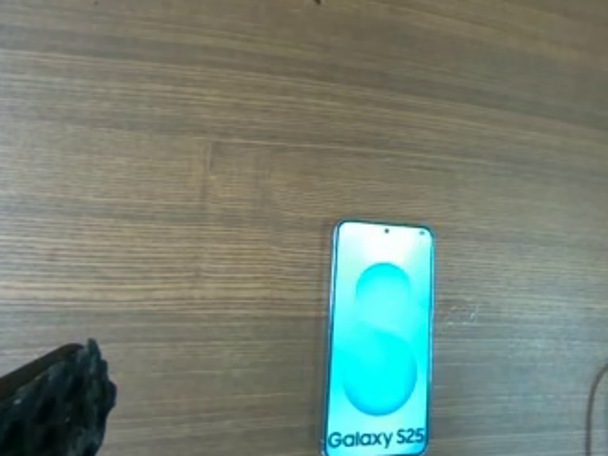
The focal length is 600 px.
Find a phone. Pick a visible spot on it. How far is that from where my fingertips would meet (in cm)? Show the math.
Where the fingertips would meet: pixel (384, 379), depth ≈ 9.5 cm
Phone: pixel (382, 254), depth ≈ 38.9 cm
Forward = object depth − fingertip depth = 38.9 − 9.5 = 29.4 cm
Right of the fingertips ≈ -0.4 cm
Down from the fingertips ≈ 2.3 cm
Straight-line distance = √(forward² + right² + down²) = √(29.4² + (-0.4)² + 2.3²) = 29.5 cm
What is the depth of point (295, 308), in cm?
36.8
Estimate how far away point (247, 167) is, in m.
0.371
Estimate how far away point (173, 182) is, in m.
0.351
